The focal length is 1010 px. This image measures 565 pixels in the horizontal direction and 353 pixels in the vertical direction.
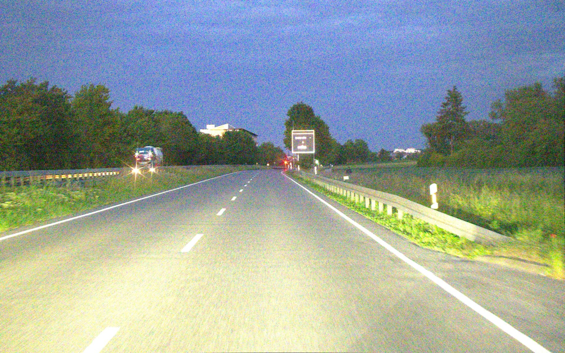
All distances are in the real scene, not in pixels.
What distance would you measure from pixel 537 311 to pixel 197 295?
3.71 meters

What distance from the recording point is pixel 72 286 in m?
11.9

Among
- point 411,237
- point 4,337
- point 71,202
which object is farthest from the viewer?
point 71,202

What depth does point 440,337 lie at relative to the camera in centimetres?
875

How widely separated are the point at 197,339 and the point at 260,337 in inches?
21.1

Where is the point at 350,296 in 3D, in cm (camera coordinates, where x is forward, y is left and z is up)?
(1136, -79, -139)

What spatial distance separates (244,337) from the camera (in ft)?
28.6

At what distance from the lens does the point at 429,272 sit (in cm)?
1383

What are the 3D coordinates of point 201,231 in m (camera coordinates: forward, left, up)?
(21.34, 1.68, -1.23)

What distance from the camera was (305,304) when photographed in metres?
10.8

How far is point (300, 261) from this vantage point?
1524 cm

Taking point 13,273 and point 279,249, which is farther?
point 279,249

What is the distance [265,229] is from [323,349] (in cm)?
1413

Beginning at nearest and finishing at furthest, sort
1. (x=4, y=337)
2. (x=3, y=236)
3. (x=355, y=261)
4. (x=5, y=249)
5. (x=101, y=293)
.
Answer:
1. (x=4, y=337)
2. (x=101, y=293)
3. (x=355, y=261)
4. (x=5, y=249)
5. (x=3, y=236)

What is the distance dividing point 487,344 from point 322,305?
2630 mm

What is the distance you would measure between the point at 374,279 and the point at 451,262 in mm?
2686

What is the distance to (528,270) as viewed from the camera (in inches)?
548

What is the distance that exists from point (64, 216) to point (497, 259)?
14.1 m

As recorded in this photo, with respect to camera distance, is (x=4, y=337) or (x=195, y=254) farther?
(x=195, y=254)

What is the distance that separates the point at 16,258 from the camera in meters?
15.1

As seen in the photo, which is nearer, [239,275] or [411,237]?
[239,275]

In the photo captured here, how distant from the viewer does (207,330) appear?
8968 millimetres

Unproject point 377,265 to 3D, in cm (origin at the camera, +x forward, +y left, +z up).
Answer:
(1483, -143, -135)
